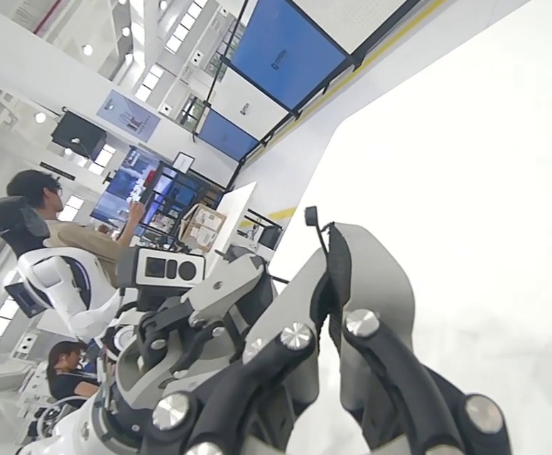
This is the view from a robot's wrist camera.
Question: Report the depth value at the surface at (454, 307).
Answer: I'd estimate 9 inches.

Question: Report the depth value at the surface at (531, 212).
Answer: I'd estimate 8 inches.

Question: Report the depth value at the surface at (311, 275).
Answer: I'd estimate 4 inches.

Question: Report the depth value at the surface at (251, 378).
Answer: I'd estimate 3 inches.

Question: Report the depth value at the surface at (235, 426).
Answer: I'd estimate 3 inches.

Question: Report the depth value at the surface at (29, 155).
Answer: I'd estimate 207 inches.

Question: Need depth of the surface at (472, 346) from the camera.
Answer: Roughly 8 inches from the viewpoint.

